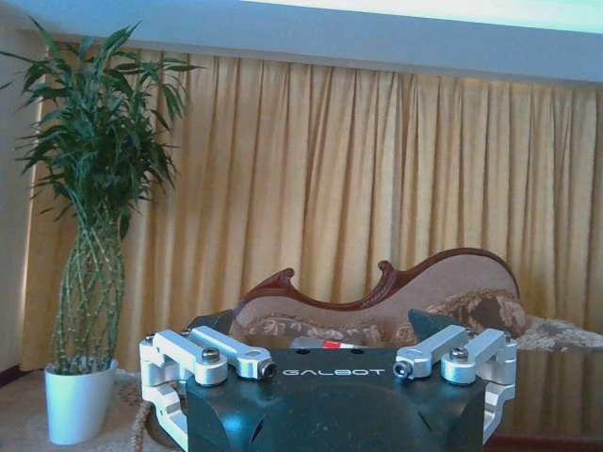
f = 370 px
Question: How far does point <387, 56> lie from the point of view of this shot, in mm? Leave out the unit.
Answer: 2391

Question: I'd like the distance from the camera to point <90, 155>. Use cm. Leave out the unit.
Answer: 178.0

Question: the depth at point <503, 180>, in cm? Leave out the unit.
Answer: 276.4

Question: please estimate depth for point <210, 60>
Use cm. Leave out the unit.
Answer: 266.7

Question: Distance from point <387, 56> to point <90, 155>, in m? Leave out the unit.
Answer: 1.854

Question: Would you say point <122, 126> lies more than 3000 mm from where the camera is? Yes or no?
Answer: No.

